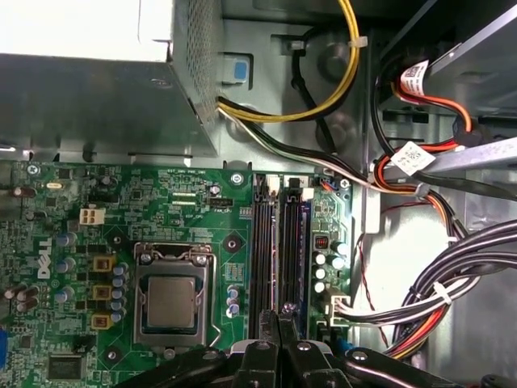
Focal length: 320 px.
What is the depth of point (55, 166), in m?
0.21
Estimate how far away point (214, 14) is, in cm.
16.5
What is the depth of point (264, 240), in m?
0.21
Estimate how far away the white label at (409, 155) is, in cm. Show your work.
Actual size ≈ 1.4 cm
Edges: (401, 147), (422, 168)
Size in pixels = sqrt((422 - 401)^2 + (168 - 147)^2) = 30 px
Distance = focal length * actual size / size in pixels = 320 * 1.4 / 30 = 14.9 cm
